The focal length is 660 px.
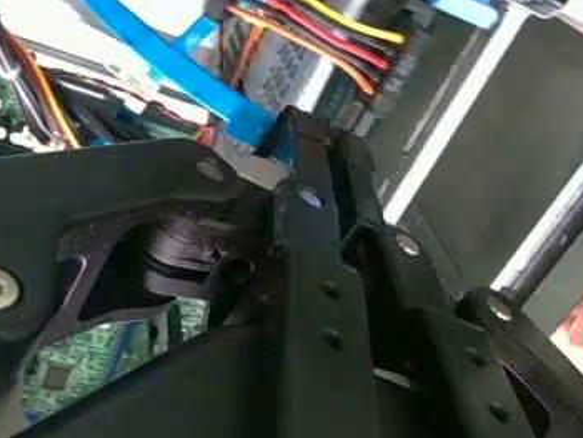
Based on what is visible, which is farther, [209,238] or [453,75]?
[453,75]

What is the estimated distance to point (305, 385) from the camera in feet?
0.237

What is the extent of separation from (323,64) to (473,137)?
0.386ft

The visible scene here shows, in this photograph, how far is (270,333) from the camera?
8.4 centimetres

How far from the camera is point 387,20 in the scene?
0.171 m

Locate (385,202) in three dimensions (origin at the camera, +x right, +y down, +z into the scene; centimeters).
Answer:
(2.8, -0.5, 20.0)

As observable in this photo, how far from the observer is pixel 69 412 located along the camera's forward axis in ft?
0.217

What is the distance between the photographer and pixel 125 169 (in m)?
0.098

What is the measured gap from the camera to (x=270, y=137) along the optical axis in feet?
0.498

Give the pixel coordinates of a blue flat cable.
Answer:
(120, 20)

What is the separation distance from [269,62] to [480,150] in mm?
96

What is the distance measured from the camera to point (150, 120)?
27.9 centimetres

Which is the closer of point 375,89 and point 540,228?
point 375,89

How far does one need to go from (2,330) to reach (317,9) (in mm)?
120

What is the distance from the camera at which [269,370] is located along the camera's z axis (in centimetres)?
7.8

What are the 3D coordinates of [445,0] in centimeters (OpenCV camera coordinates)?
(3.7, -5.3, 16.0)
